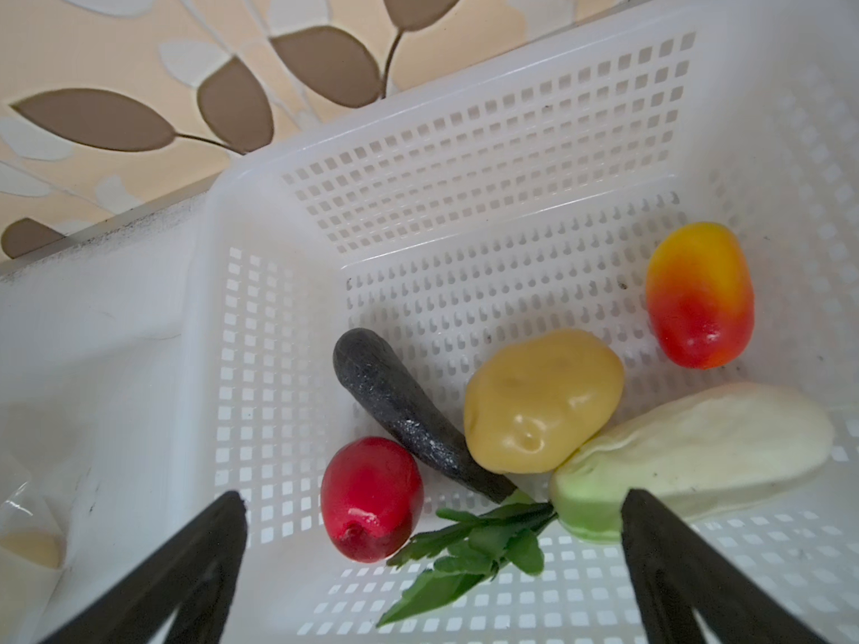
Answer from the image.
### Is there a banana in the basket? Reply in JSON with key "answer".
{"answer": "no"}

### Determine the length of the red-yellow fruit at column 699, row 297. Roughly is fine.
7 centimeters

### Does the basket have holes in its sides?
Yes, its sides are full of small holes.

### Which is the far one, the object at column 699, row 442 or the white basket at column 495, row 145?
the white basket

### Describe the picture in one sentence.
A gripper hovers over a white perforated plastic basket holding several fake-looking fruits and vegetables, with leaf-patterned wallpaper behind it.

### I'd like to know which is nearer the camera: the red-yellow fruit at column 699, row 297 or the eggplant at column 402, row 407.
the red-yellow fruit

